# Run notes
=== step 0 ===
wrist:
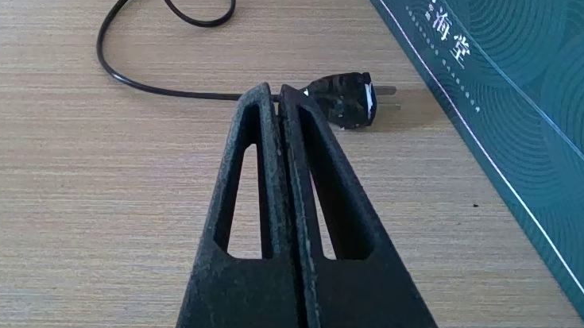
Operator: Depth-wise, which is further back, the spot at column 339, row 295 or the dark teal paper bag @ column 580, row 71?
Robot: the dark teal paper bag @ column 580, row 71
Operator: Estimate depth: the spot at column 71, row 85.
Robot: 302 millimeters
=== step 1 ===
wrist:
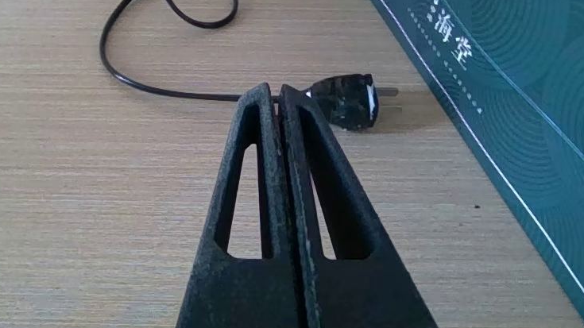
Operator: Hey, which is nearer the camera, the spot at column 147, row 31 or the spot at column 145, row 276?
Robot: the spot at column 145, row 276
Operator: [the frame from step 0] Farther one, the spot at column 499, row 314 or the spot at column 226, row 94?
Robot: the spot at column 226, row 94
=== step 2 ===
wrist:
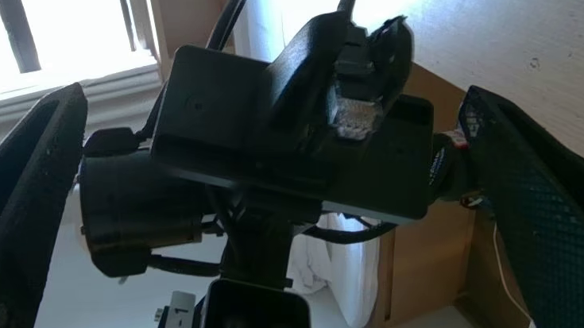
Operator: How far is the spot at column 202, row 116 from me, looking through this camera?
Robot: 203 millimeters
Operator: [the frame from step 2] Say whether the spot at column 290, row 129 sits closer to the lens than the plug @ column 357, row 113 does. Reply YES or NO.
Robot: NO
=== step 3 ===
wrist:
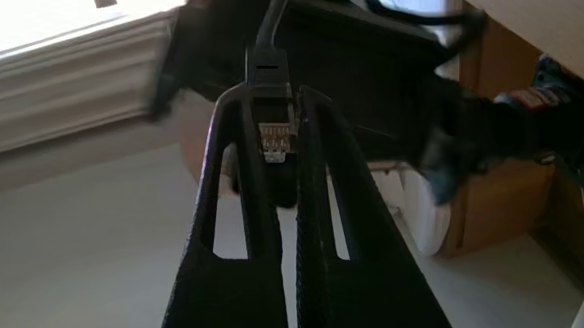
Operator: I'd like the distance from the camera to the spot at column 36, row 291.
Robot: 2110 millimeters
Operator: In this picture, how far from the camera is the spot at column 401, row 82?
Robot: 238 millimeters
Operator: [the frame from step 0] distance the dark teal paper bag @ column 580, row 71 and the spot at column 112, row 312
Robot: 220 millimeters
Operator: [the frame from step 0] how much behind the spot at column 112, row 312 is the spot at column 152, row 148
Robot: 54 millimeters
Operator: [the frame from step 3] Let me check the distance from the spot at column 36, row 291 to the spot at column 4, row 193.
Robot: 777 millimeters
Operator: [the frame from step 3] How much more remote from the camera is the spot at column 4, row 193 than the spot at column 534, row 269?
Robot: 687 millimeters
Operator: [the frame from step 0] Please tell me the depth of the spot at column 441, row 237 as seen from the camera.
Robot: 265 millimeters
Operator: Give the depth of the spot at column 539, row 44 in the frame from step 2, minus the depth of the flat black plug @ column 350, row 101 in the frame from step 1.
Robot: 203 millimeters
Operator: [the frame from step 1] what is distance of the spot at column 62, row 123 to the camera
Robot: 286 millimeters
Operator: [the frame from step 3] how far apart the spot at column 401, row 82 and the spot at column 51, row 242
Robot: 2402 millimeters
